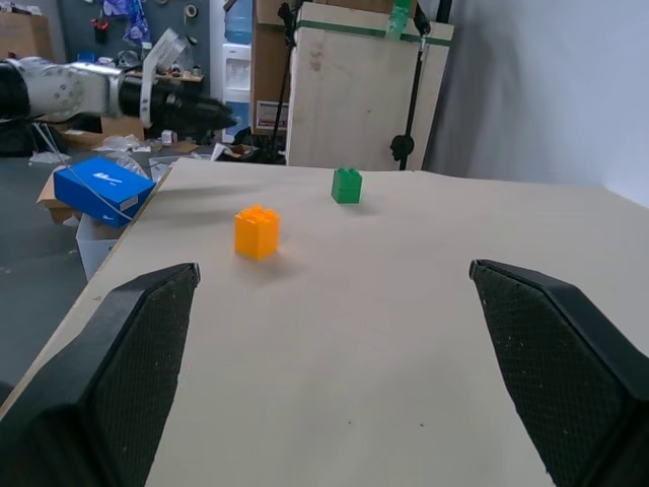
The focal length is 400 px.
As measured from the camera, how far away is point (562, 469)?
0.226 feet

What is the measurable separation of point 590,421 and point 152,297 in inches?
3.10

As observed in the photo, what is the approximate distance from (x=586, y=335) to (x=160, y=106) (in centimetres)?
48.5

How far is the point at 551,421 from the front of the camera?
0.072m

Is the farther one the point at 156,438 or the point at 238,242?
the point at 238,242

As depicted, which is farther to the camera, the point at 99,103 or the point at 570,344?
the point at 99,103

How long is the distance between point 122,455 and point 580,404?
0.074 meters

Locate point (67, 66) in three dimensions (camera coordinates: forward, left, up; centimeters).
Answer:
(42.4, 26.9, 18.7)

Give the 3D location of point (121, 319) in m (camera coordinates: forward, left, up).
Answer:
(0.069, 0.034, -0.014)

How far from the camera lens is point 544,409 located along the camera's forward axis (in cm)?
7.4

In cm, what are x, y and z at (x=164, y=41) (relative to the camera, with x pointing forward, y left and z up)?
(45.2, 17.5, 22.9)

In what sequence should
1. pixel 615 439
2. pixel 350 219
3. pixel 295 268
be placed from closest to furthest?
pixel 615 439 → pixel 295 268 → pixel 350 219

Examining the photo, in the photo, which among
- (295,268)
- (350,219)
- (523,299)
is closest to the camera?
(523,299)

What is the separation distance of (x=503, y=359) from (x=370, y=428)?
0.149m

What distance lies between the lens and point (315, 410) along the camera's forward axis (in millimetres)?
226

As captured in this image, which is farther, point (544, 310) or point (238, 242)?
point (238, 242)

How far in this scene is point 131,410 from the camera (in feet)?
0.215

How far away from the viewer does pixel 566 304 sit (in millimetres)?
72

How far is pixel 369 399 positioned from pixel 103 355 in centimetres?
20.0

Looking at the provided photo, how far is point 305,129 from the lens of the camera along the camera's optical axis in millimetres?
1328

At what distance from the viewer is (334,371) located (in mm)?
254

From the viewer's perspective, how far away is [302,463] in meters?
0.196

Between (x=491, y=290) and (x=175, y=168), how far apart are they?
583 millimetres
